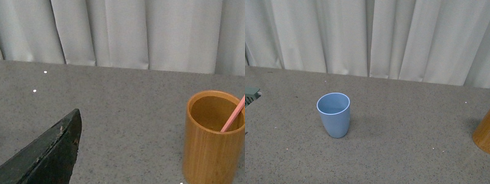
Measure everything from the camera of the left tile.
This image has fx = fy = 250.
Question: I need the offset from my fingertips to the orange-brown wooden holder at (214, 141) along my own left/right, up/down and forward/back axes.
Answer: The move is 6.2 centimeters to the right, 16.9 centimeters down and 13.6 centimeters forward.

